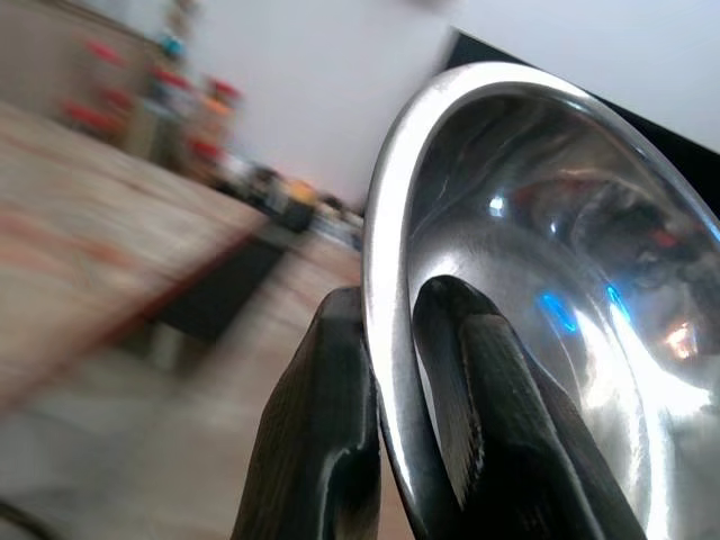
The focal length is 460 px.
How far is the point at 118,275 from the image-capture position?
42.8cm

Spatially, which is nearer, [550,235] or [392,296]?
[392,296]

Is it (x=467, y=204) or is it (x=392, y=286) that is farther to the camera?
(x=467, y=204)

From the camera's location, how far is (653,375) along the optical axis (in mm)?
168

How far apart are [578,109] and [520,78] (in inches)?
1.13

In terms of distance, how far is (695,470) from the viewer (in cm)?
15.1

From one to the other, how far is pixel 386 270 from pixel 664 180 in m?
0.13

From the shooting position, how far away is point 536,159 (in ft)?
0.48

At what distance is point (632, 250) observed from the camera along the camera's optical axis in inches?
6.54

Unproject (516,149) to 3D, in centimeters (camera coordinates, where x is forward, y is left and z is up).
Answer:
(13.9, -4.6, 3.8)

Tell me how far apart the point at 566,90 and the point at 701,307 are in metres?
0.10

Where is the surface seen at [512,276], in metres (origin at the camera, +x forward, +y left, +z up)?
(0.156, -0.050, 0.000)

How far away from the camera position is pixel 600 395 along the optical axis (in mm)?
161

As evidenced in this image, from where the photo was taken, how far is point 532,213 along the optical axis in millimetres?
157

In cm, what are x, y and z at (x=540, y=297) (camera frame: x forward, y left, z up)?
(16.2, -6.2, -0.8)

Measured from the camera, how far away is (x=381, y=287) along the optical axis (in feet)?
0.24

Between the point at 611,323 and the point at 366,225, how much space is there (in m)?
0.13

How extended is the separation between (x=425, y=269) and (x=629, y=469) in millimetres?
98

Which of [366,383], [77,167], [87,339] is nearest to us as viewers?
[366,383]

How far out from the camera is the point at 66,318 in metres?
0.34

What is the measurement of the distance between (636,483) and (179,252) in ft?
1.67

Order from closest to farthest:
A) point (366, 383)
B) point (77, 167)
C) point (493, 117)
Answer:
point (366, 383) → point (493, 117) → point (77, 167)

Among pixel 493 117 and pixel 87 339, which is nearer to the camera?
pixel 493 117
